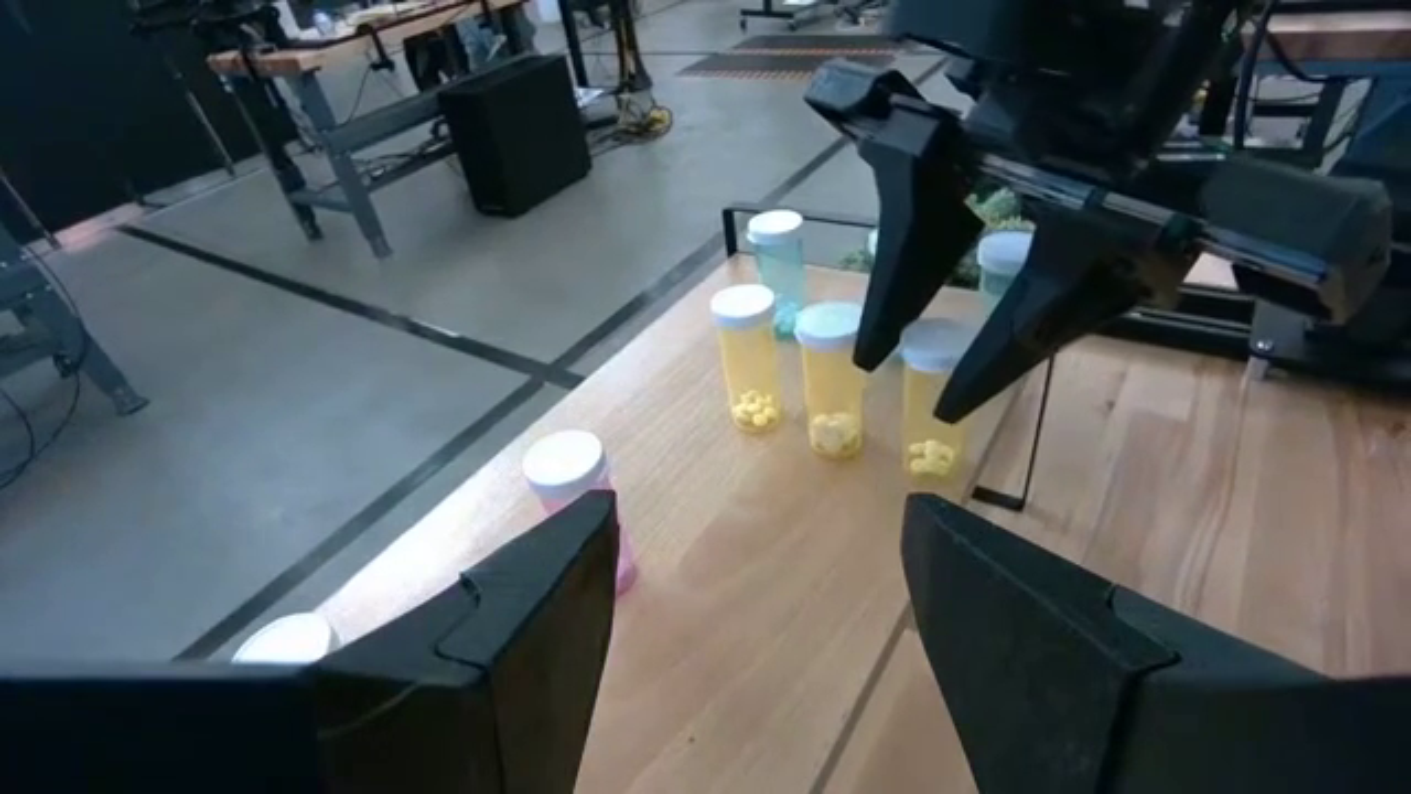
Direction check: does moving the pink bottle at column 565, row 459 to the yellow bottle at column 825, row 327 mean going left or right in the image? right
Quick check: is the yellow bottle at column 825, row 327 less than 0.045 m wide? Yes or no? yes
In the image, is the yellow bottle at column 825, row 327 up or down from the pink bottle at column 565, row 459? up
Which direction in the image, down or up, should the pink bottle at column 565, row 459 be moved toward the white cap at column 741, row 305? up
